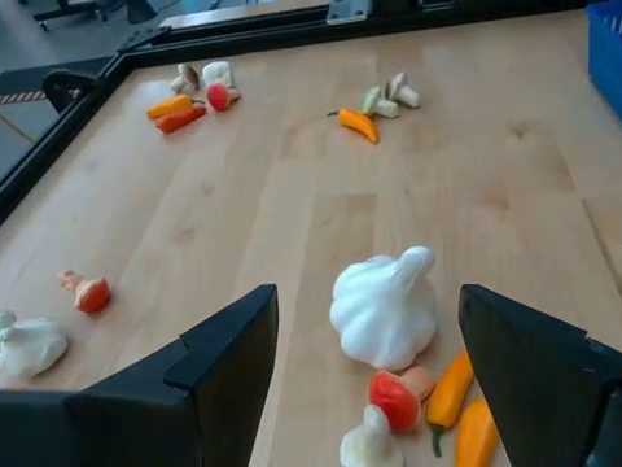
Question: Horizontally speaking, is the red-capped mushroom at (399,393) right of the tool tip? Return JSON.
Answer: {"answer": true}

Question: Distance from the jaw tips to the red-capped mushroom at (399,393) along the approach axis, in millimeters? No need to be exact. Return JSON.
Answer: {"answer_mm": 61}

Question: Am I supposed to move up or down in my camera frame to point at the red-capped mushroom at (399,393)? Return JSON.
Answer: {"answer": "down"}

